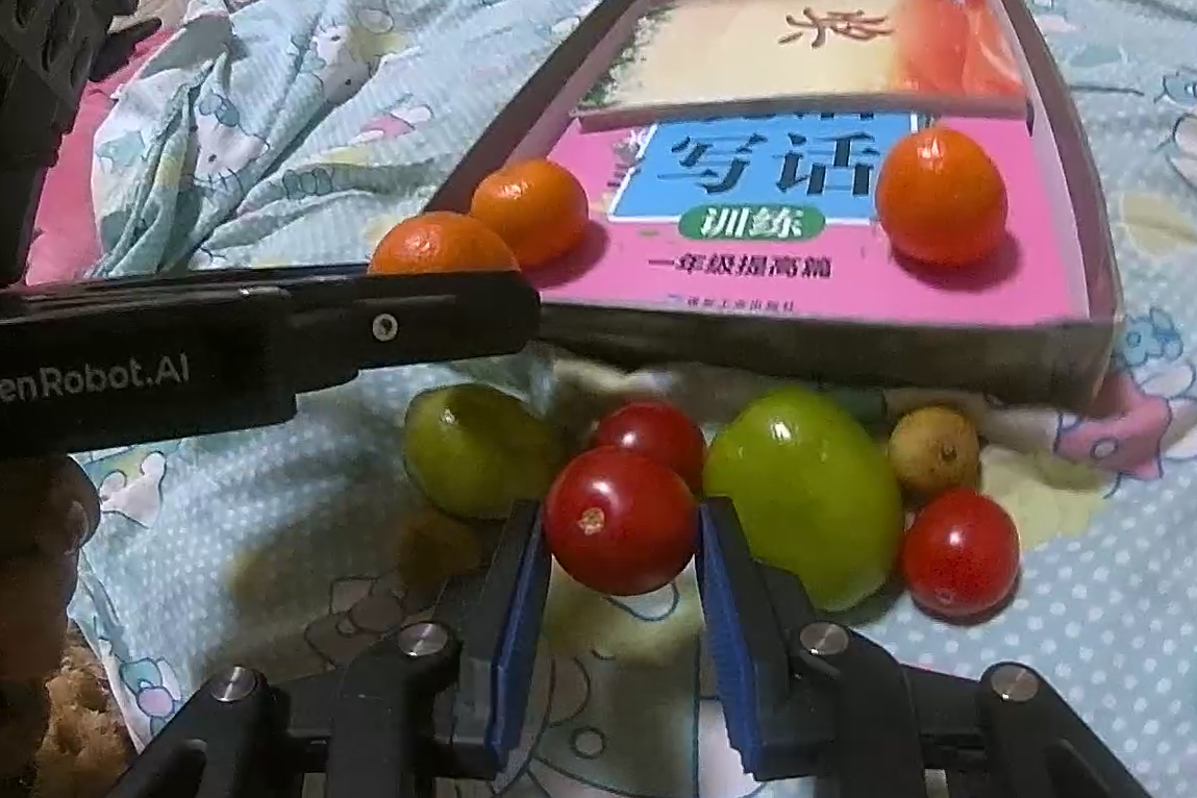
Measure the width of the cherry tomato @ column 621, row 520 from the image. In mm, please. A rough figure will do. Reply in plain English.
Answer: About 28 mm.
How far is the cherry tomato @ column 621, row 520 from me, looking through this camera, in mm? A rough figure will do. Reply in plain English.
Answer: Approximately 105 mm.
